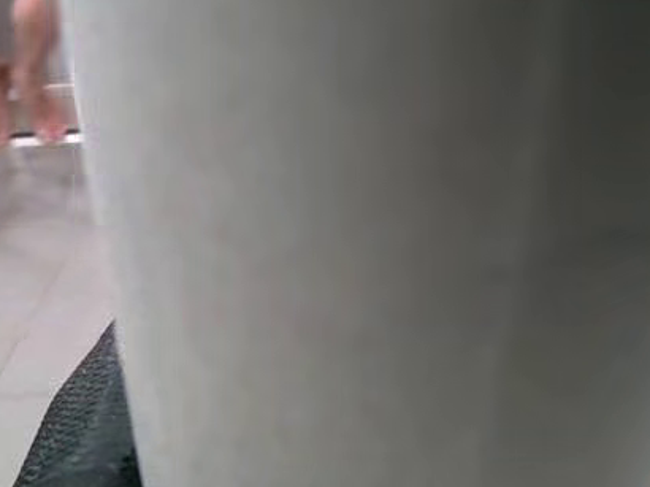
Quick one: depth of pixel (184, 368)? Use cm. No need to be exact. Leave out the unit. 6
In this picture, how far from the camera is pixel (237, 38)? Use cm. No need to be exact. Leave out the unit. 5
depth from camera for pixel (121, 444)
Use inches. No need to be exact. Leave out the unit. 3
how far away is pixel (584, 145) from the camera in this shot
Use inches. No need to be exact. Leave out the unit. 2
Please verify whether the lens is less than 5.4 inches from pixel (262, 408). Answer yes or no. Yes.
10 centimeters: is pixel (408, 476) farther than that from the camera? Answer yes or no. No.
